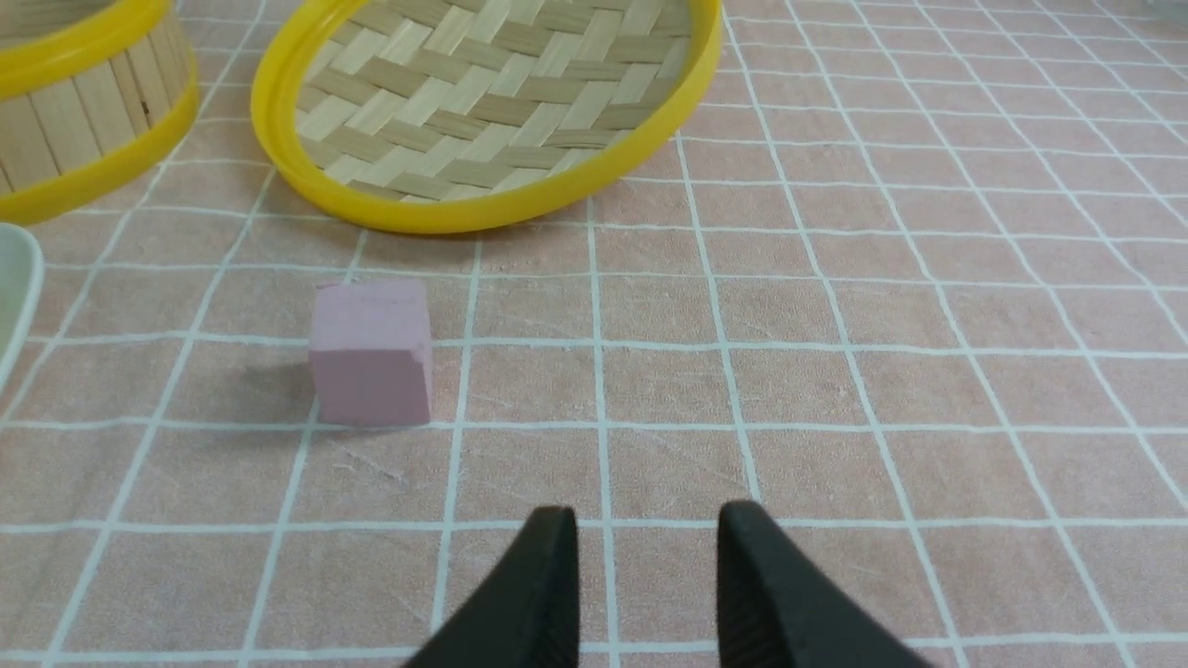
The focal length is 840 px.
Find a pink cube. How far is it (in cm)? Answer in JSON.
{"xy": [368, 337], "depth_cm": 25.8}
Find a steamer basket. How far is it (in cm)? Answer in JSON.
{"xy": [451, 112], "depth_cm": 40.5}
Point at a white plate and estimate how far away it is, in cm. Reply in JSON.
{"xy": [22, 265], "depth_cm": 28.8}
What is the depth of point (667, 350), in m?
0.313
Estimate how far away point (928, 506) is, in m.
0.268
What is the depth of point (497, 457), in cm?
27.1
